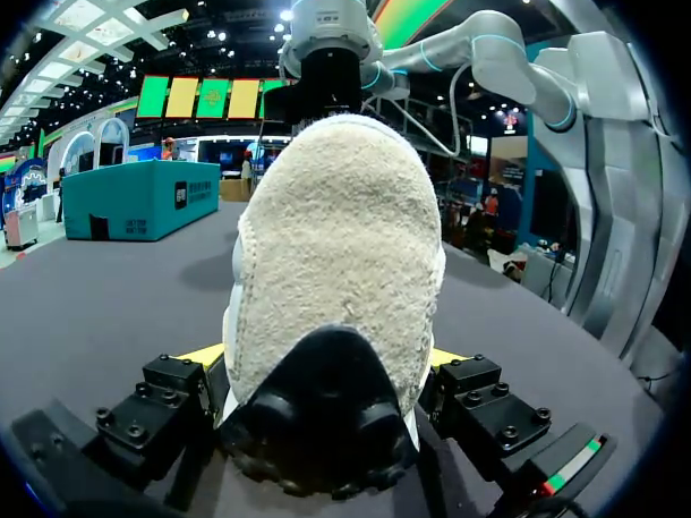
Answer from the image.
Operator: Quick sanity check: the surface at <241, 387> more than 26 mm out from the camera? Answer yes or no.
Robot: yes
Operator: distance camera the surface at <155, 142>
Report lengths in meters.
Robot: approx. 3.765 m
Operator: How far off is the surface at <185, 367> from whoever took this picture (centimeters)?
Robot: approx. 6.5 cm
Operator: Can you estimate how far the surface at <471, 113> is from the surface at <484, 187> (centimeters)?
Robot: approx. 126.6 cm
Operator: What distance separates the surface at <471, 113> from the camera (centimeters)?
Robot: approx. 297.0 cm
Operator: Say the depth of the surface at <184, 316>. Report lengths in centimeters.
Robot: approx. 15.8 cm
